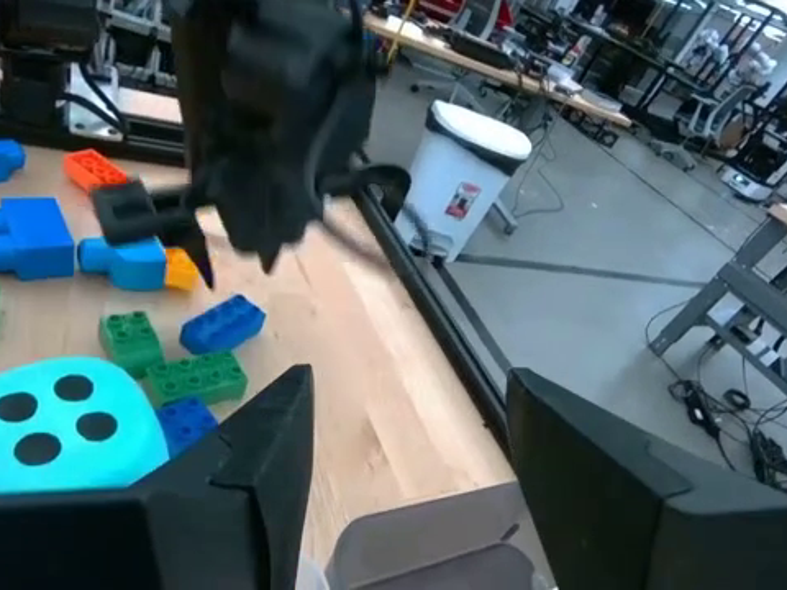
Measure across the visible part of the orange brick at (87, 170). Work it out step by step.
Physical span ~ 4.2 cm
Opposite edges: (67, 175), (113, 164)
Span in the image = sqrt((113 - 67)**2 + (175 - 164)**2) = 47 px
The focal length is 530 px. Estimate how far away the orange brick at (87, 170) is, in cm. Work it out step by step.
Distance from the camera = focal length * physical span / span in the image = 530 * 4.2 / 47 = 47.4 cm
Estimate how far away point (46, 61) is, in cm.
49.1
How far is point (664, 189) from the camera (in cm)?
500.2
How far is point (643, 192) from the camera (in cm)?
466.1
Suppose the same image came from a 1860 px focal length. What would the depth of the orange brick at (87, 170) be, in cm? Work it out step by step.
Distance from the camera = focal length * physical span / span in the image = 1860 * 4.2 / 47 = 166.2 cm
